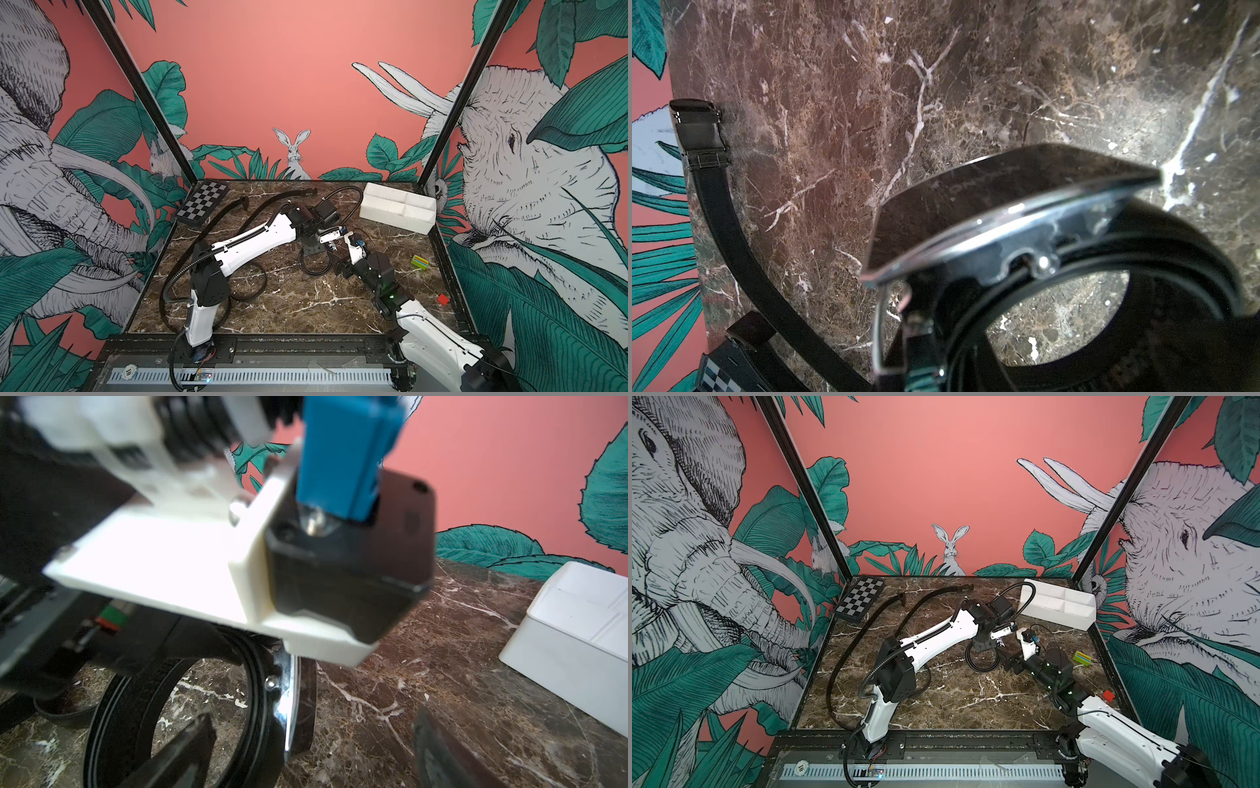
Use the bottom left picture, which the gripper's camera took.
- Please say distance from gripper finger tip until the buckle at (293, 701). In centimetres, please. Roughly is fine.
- 1 centimetre
